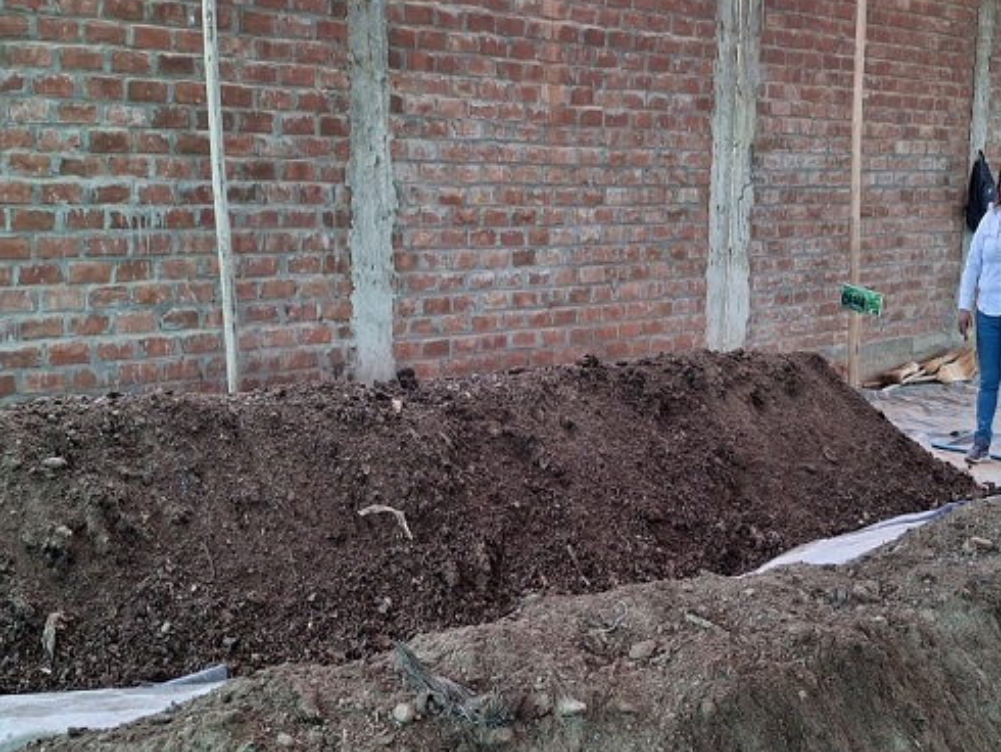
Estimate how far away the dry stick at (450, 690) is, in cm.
216.5
